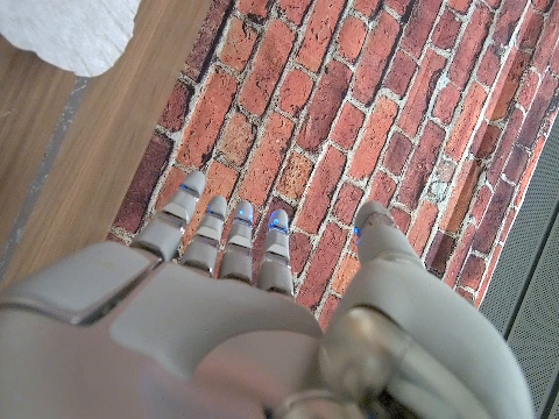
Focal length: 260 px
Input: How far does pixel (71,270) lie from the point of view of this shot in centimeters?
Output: Close to 6.1 cm.
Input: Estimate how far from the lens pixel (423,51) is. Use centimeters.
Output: Around 61.1 cm.
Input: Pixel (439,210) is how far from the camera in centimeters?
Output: About 64.5 cm from the camera.
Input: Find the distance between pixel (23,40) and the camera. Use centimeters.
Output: It's 11.6 cm away.
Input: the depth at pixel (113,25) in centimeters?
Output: 19.4 cm, roughly.
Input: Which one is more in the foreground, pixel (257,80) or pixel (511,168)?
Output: That would be pixel (257,80).
